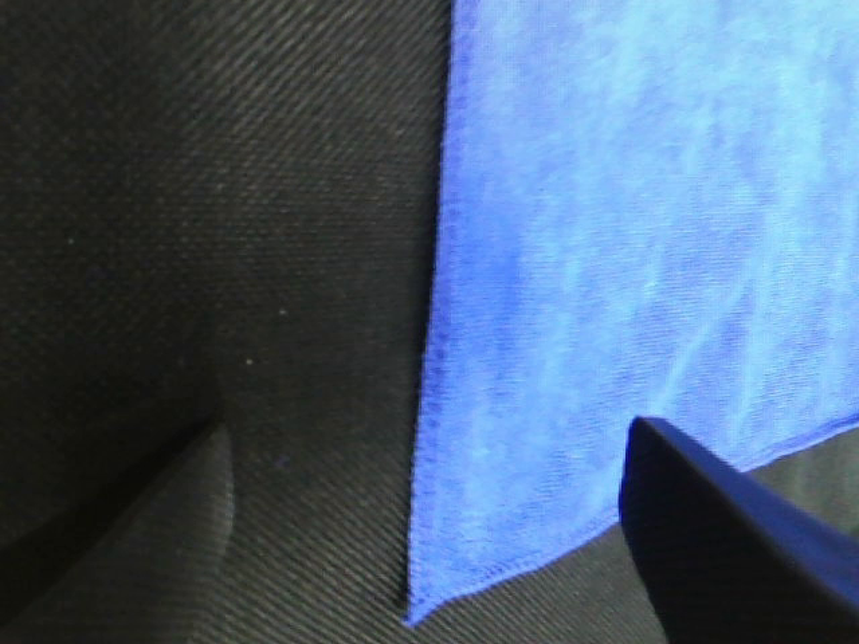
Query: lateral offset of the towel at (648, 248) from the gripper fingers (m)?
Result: Maybe 0.064 meters to the right.
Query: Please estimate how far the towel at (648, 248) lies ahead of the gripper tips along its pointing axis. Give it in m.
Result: 0.078 meters.
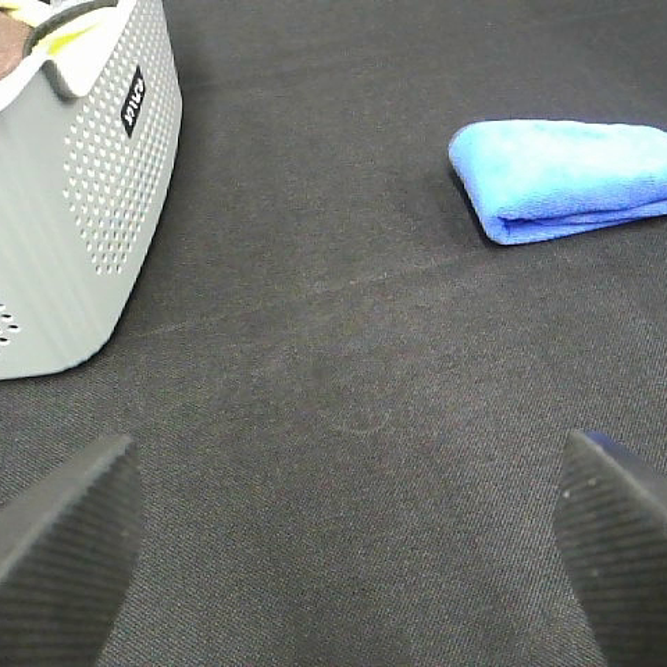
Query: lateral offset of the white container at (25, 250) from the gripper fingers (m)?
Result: Maybe 0.165 meters to the left.
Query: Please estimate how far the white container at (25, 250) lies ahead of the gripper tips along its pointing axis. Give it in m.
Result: 0.248 meters.
